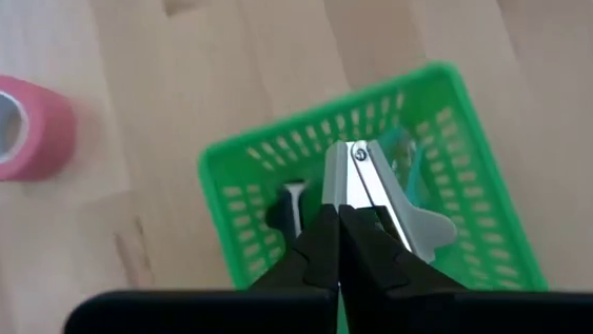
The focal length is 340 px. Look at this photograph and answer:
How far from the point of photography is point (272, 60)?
196 millimetres

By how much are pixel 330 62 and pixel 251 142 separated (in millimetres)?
83

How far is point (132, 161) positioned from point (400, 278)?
0.606 feet

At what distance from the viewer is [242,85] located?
0.198 m

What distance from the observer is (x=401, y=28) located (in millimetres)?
188

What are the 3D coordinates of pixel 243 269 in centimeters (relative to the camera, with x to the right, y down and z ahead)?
(-2.0, 4.0, 13.5)

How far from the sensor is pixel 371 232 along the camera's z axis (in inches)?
3.29

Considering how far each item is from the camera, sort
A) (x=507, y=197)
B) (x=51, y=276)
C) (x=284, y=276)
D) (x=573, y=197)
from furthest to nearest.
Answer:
(x=51, y=276)
(x=573, y=197)
(x=507, y=197)
(x=284, y=276)

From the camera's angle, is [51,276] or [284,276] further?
[51,276]

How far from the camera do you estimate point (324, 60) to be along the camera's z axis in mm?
192

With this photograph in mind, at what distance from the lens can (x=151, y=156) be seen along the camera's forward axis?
20.2 cm

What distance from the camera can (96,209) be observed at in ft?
0.671

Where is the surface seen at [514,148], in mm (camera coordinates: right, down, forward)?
(116, -10, 176)

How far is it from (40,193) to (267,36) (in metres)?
0.167

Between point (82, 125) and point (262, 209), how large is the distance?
0.131 m

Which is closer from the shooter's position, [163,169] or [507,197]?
[507,197]

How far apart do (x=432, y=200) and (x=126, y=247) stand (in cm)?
17.3

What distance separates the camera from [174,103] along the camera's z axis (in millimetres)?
202

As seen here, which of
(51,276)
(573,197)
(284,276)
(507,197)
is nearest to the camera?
(284,276)

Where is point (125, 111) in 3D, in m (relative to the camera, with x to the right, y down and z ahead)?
(-0.102, -0.034, 0.206)

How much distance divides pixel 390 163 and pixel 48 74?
21.5 cm

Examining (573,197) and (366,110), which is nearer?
(366,110)

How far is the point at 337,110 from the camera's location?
0.430 ft
